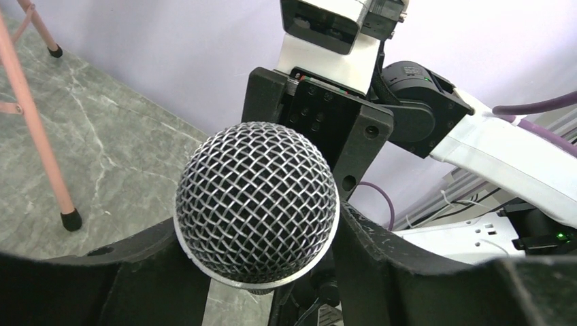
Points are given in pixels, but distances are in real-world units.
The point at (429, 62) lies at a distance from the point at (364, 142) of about 45.0 cm.
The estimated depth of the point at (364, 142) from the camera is 16.9 cm.
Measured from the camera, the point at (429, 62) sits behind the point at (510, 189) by 24.3 cm.
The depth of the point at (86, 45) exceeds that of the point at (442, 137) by 32.5 cm.
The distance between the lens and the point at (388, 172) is 67.6 cm.
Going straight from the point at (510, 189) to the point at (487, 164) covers 4.2 cm.
